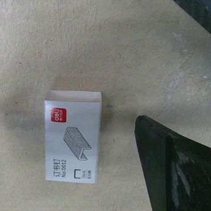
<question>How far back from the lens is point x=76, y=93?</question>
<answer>149 mm</answer>
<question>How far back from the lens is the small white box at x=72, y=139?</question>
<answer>147 mm</answer>
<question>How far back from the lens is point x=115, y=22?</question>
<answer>137 mm</answer>
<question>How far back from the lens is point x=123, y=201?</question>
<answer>189 mm</answer>
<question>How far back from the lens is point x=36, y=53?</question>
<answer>141 mm</answer>
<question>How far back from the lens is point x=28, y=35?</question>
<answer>137 mm</answer>
